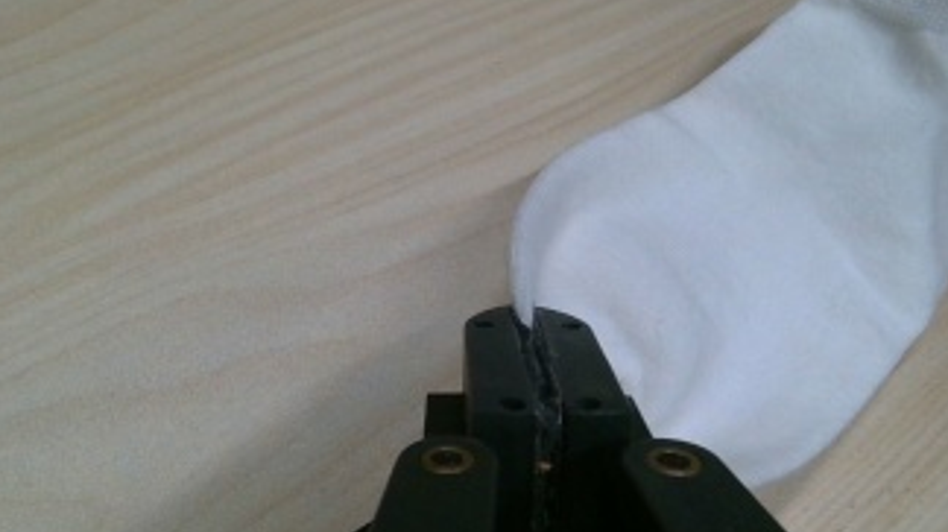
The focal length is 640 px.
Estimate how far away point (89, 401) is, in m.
0.120
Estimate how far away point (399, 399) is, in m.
0.130
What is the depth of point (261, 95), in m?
0.155
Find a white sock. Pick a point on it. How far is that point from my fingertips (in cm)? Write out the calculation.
Where the fingertips would meet: pixel (522, 372), depth: about 11.4 cm
White sock: pixel (750, 232), depth: about 15.1 cm
Forward = object depth - fingertip depth = 15.1 - 11.4 = 3.7 cm
Right of the fingertips: about 5.8 cm
Down from the fingertips: about -3.1 cm
Total distance = sqrt(forward^2 + right^2 + down^2) = sqrt(3.7^2 + 5.8^2 + (-3.1)^2) = 7.5 cm
